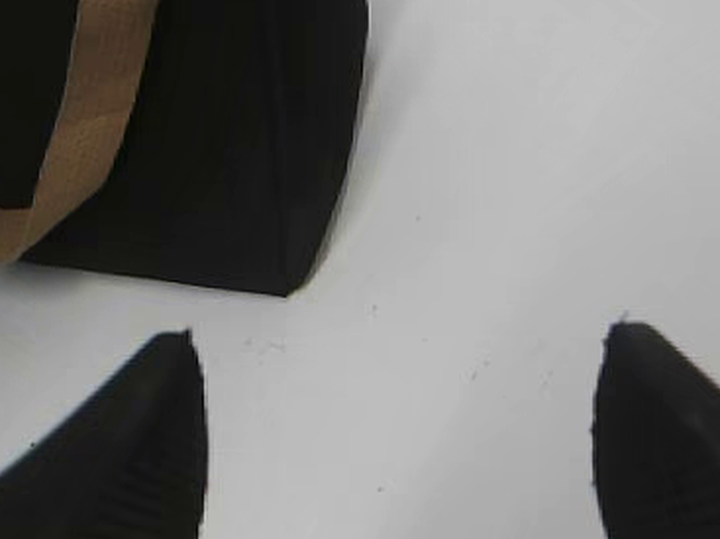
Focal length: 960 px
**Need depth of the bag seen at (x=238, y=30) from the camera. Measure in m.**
about 0.345 m

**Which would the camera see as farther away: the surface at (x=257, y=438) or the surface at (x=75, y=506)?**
the surface at (x=257, y=438)

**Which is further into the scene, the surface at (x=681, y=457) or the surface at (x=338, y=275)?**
the surface at (x=338, y=275)

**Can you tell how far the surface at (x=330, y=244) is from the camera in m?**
about 0.473 m

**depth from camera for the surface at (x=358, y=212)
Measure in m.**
about 0.479 m

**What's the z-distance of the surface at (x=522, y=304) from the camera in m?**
about 0.459 m

